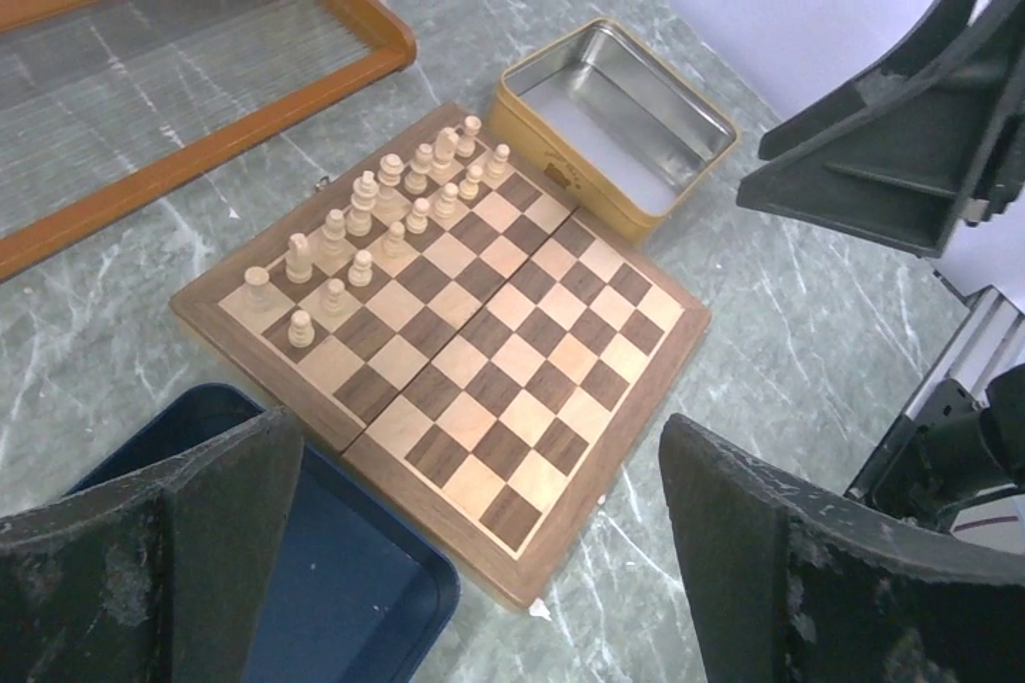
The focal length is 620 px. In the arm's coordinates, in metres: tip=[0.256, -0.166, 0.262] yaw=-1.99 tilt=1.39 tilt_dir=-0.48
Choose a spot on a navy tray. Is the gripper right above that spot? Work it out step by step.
Navy tray: pixel (363, 584)
Spot straight below the gripper: (358, 569)
Error right in the image ≈ 0.004 m
Error up in the image ≈ -0.008 m
Image right, in the arm's axes = (cos(yaw), sin(yaw)) = (cos(-1.99), sin(-1.99)) = (-0.407, -0.913)
Image up, in the arm's axes = (-sin(yaw), cos(yaw)) = (0.913, -0.407)
Move = error right · image right + error up · image up = 0.004 · (-0.407, -0.913) + (-0.008) · (0.913, -0.407) = (-0.009, 0.000) m
Target = tip + move = (0.256, -0.166) + (-0.009, 0.000) = (0.247, -0.166) m
Distance to move = √((-0.009)² + 0.000²) = 0.009 m
Lined up (within 0.02 m)? 0.009 < 0.02, so yes
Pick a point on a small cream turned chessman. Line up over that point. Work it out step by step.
Small cream turned chessman: pixel (296, 245)
Spot straight below the gripper: (358, 569)
Error right in the image ≈ -0.066 m
Error up in the image ≈ 0.177 m
Image right, in the arm's axes = (cos(yaw), sin(yaw)) = (cos(-1.99), sin(-1.99)) = (-0.407, -0.913)
Image up, in the arm's axes = (-sin(yaw), cos(yaw)) = (0.913, -0.407)
Move = error right · image right + error up · image up = -0.066 · (-0.407, -0.913) + 0.177 · (0.913, -0.407) = (0.188, -0.012) m
Target = tip + move = (0.256, -0.166) + (0.188, -0.012) = (0.444, -0.178) m
Distance to move = √(0.188² + (-0.012)²) = 0.188 m
Lined up already (within 0.02 m)? 0.188 ≥ 0.02, so no
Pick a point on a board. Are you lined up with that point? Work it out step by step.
Board: pixel (338, 377)
Spot straight below the gripper: (358, 569)
Error right in the image ≈ -0.028 m
Error up in the image ≈ 0.110 m
Image right, in the arm's axes = (cos(yaw), sin(yaw)) = (cos(-1.99), sin(-1.99)) = (-0.407, -0.913)
Image up, in the arm's axes = (-sin(yaw), cos(yaw)) = (0.913, -0.407)
Move = error right · image right + error up · image up = -0.028 · (-0.407, -0.913) + 0.110 · (0.913, -0.407) = (0.112, -0.019) m
Target = tip + move = (0.256, -0.166) + (0.112, -0.019) = (0.368, -0.185) m
Distance to move = √(0.112² + (-0.019)²) = 0.114 m
Lined up (within 0.02 m)? 0.114 ≥ 0.02, so no
